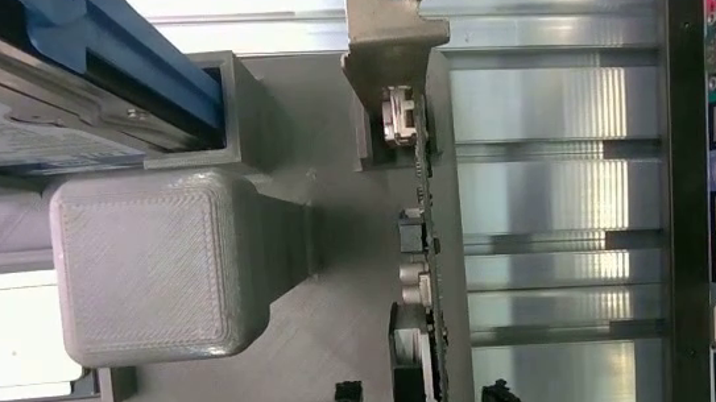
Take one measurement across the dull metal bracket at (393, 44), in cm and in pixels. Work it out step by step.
Real size ~ 1.8 cm
Edges: (350, 44), (443, 44)
Size in pixels = 443 - 350 = 93 px
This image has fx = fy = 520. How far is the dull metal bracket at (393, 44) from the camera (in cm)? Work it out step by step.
Depth = focal length * real size / size in pixels = 520 * 1.8 / 93 = 10.1 cm
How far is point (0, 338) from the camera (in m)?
0.20
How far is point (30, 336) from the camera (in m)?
0.20
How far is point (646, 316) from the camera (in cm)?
22.7
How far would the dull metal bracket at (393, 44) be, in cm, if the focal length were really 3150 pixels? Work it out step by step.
Depth = focal length * real size / size in pixels = 3150 * 1.8 / 93 = 61.0 cm
